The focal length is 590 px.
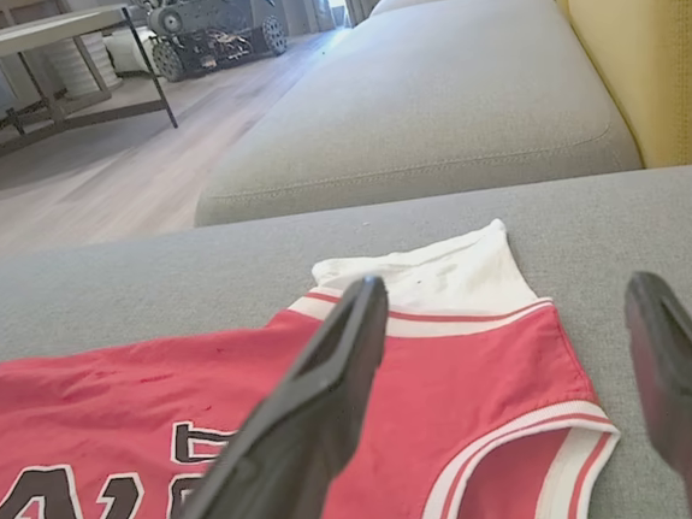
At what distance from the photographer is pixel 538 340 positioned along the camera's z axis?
0.286 m

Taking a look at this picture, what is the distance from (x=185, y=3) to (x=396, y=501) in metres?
3.722

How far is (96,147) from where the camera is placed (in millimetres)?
2606

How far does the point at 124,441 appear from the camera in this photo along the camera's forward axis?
1.111 feet

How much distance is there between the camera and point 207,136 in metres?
2.368

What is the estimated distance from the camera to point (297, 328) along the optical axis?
0.345 metres

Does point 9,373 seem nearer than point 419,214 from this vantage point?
Yes

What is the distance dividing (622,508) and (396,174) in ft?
1.740

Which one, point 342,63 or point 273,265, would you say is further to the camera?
point 342,63

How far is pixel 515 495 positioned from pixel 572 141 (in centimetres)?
52.0

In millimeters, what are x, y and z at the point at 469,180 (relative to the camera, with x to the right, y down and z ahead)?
(142, -93, 679)

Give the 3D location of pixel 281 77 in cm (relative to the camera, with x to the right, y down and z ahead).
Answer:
(-29.9, -87.5, 298.2)

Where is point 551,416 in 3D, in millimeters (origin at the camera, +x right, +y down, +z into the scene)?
(89, 70, 250)

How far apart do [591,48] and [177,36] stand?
294.4 cm

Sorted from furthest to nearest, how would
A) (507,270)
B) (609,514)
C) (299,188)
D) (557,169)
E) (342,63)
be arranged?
(342,63) → (299,188) → (557,169) → (507,270) → (609,514)

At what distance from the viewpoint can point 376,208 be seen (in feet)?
1.760

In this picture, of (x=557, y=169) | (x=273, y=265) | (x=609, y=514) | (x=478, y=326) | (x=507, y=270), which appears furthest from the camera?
(x=557, y=169)

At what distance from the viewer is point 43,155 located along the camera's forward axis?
2.695 metres

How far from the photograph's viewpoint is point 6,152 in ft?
9.209

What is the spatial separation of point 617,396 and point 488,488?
7.5 cm

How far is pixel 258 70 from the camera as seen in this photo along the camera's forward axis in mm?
3255

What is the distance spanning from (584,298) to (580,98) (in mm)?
494

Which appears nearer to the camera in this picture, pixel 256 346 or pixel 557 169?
pixel 256 346
